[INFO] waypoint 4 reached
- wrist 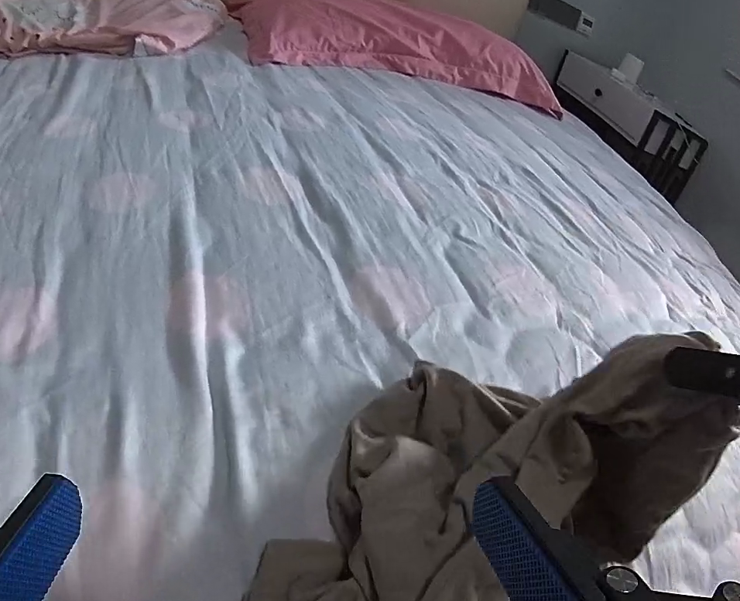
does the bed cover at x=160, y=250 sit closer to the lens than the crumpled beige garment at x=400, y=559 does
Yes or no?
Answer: No.
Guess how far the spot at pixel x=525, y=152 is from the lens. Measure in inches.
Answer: About 30.0 inches from the camera.
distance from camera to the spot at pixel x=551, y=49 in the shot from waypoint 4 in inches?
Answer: Roughly 58.8 inches.
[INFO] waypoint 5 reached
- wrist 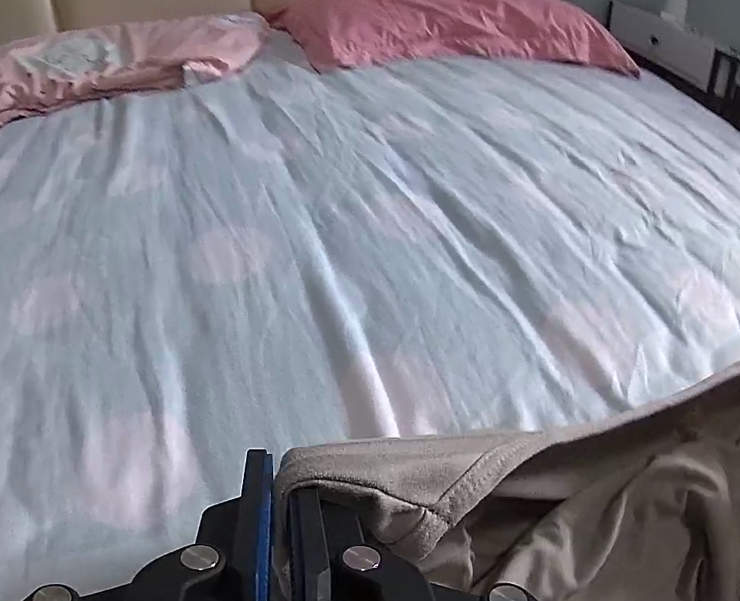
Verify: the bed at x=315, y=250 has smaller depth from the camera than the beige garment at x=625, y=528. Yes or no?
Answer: No.
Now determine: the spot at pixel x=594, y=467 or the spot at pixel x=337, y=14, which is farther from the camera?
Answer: The more distant is the spot at pixel x=337, y=14.
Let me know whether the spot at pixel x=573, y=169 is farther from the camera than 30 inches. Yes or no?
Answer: No.
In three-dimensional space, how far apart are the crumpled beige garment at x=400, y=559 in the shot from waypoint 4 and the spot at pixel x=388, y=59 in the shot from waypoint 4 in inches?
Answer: Close to 37.2 inches.
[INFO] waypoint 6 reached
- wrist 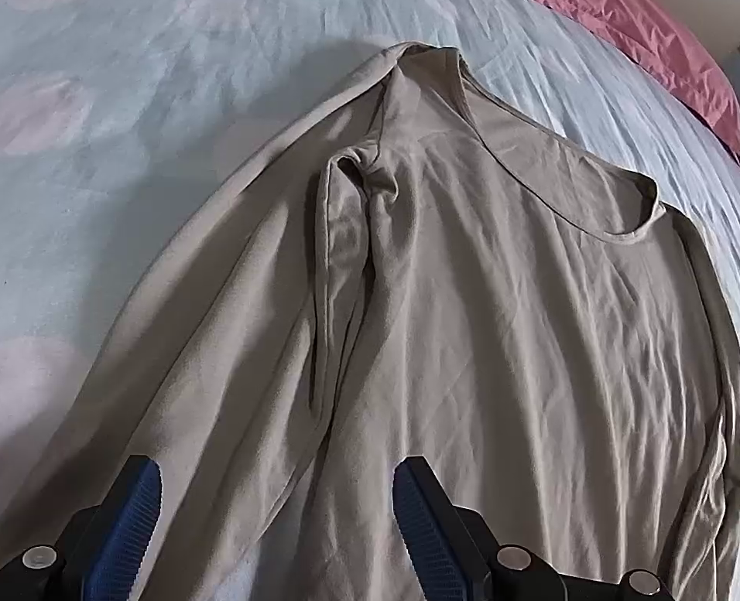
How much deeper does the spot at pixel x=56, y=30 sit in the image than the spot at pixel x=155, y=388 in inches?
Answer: The spot at pixel x=56, y=30 is farther by 3.1 inches.
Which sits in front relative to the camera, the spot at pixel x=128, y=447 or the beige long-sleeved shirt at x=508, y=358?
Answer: I'd say the spot at pixel x=128, y=447.
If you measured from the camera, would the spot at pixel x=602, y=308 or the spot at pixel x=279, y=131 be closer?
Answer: the spot at pixel x=279, y=131
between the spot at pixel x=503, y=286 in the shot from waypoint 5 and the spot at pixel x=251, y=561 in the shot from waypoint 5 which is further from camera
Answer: The spot at pixel x=503, y=286 in the shot from waypoint 5, I'd say.
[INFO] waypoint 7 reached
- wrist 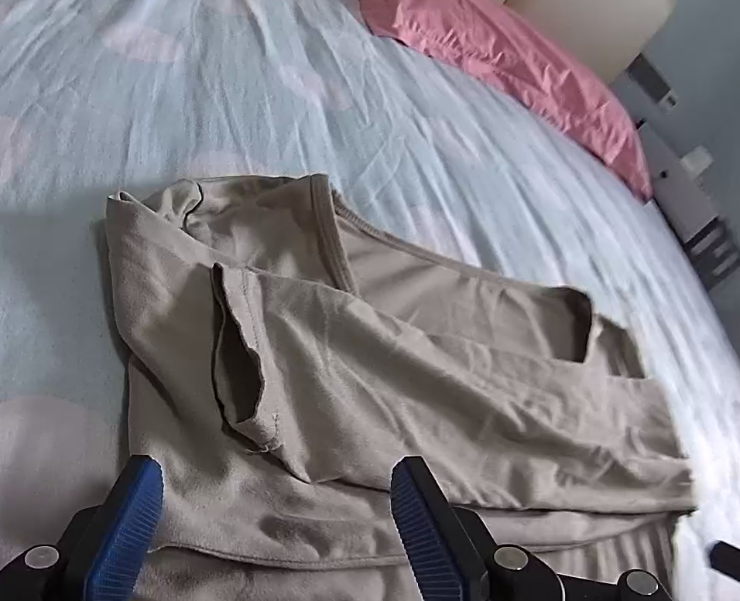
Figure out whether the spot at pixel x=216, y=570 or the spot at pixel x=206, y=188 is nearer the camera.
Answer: That would be the spot at pixel x=216, y=570.
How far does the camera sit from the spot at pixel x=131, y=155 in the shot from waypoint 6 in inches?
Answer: 8.6 inches, roughly.
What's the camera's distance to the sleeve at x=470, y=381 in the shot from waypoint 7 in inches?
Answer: Estimated at 9.3 inches.
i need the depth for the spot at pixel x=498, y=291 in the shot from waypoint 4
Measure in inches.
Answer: Close to 17.3 inches.
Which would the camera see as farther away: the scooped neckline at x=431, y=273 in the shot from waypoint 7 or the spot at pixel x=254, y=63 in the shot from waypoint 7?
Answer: The spot at pixel x=254, y=63 in the shot from waypoint 7, by depth.
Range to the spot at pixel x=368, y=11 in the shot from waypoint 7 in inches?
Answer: It's about 25.7 inches away.
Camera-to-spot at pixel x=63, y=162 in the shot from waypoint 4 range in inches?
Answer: Depth: 16.5 inches.
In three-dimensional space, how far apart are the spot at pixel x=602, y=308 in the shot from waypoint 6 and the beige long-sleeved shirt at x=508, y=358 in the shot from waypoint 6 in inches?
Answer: I get 4.8 inches.
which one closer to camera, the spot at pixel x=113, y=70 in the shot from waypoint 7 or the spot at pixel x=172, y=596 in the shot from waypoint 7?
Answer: The spot at pixel x=172, y=596 in the shot from waypoint 7 is closer to the camera.
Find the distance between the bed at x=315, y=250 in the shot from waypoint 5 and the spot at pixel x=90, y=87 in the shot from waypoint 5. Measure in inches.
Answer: About 24.1 inches, straight-line.
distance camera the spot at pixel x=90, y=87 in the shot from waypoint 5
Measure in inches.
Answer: Depth: 25.7 inches.
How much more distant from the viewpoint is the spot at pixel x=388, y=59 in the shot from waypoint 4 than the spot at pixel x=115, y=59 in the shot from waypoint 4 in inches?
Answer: That's about 9.3 inches.
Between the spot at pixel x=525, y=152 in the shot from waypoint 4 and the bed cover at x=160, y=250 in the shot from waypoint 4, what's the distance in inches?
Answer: I'd say 24.8 inches.
